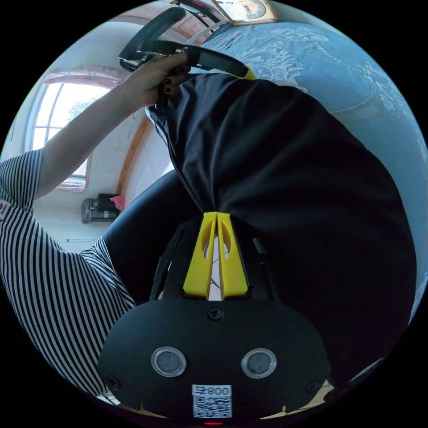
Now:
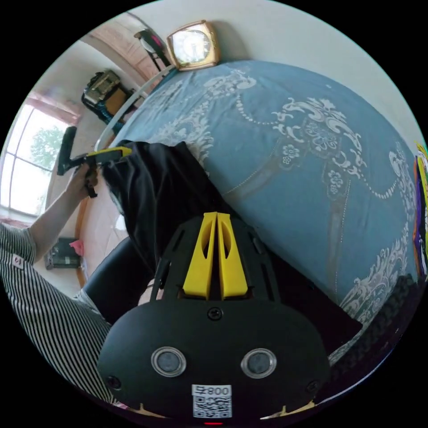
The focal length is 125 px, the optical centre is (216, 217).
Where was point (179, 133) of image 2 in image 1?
[254, 59]
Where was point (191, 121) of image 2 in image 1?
[267, 52]
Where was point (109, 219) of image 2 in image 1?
[152, 173]
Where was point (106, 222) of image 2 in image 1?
[148, 176]
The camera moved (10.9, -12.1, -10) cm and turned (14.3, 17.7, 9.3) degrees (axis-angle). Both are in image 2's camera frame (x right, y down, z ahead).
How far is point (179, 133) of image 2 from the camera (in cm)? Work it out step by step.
In image 1: (254, 59)
Lens distortion: too large to triangulate
Depth by eye ≈ 41.6 cm
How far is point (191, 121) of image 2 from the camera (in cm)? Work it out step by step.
In image 1: (267, 52)
Lens distortion: too large to triangulate
Depth by eye ≈ 40.8 cm
